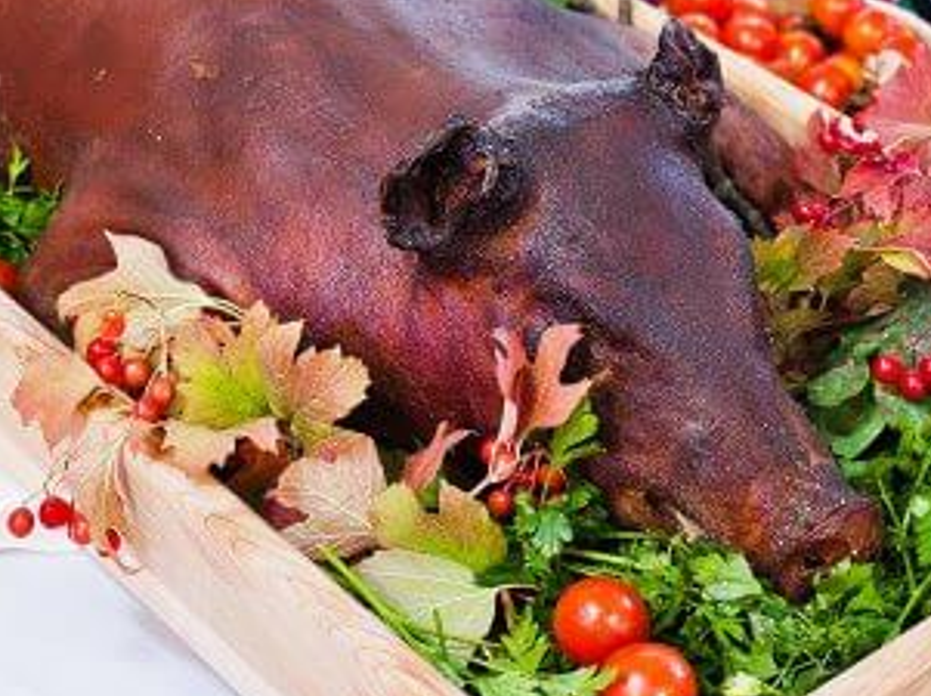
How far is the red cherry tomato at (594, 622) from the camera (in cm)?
111.1
